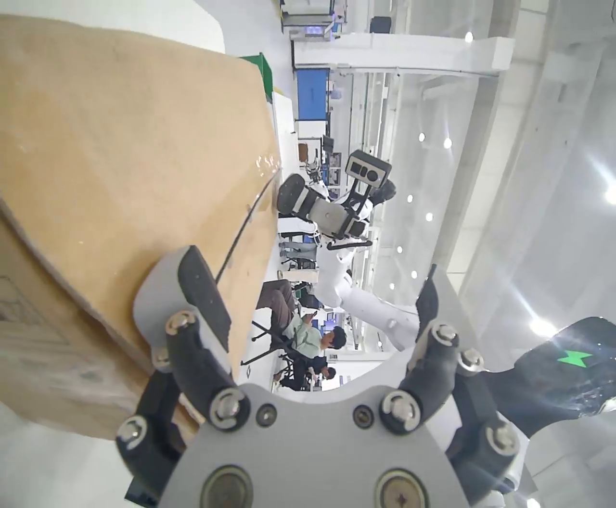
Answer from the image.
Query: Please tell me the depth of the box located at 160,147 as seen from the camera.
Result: 0.4 feet
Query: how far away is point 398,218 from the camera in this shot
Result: 22.3 feet
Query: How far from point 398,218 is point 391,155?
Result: 5.9 feet
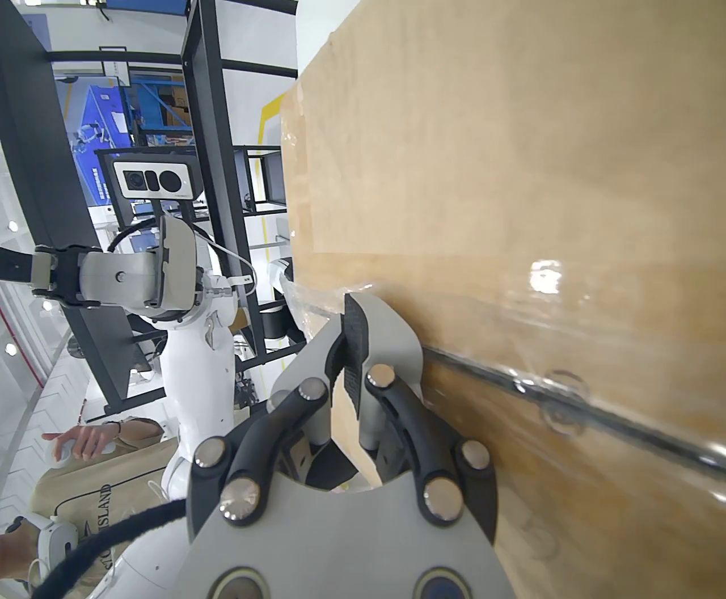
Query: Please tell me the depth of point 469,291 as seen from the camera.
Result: 0.3 feet
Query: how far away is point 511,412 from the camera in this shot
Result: 0.3 feet
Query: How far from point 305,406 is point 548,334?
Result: 0.2 feet
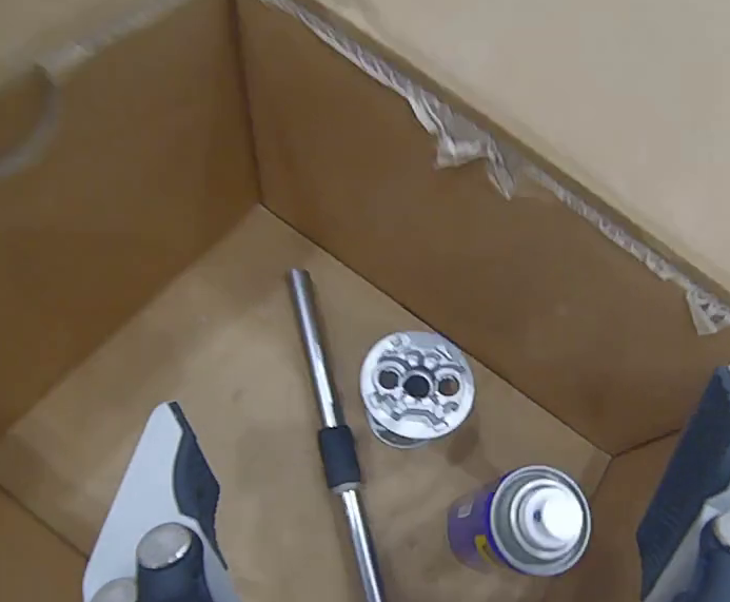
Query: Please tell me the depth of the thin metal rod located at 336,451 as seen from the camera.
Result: 0.9 feet
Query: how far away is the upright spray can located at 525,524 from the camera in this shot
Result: 0.6 feet
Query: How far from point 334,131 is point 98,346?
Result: 0.6 feet
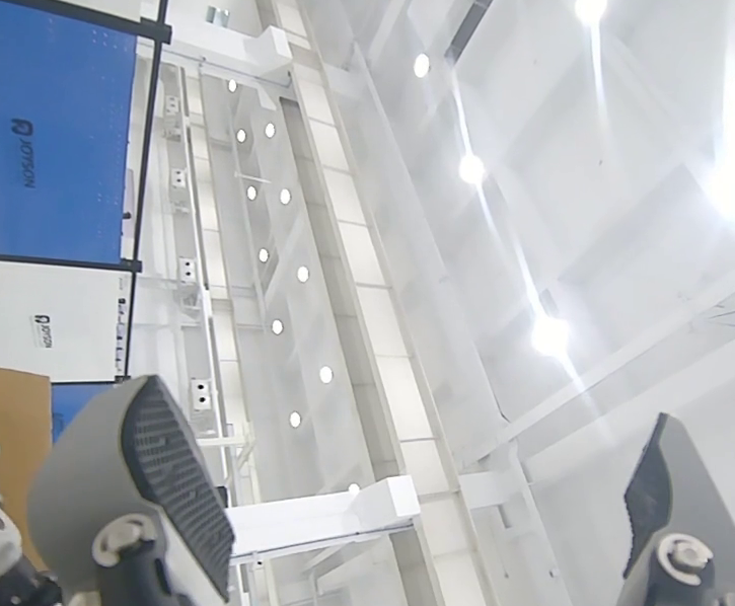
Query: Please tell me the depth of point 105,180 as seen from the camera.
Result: 8.3 feet
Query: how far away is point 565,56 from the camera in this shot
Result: 14.3 feet
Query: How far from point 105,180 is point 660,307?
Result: 12.0 feet
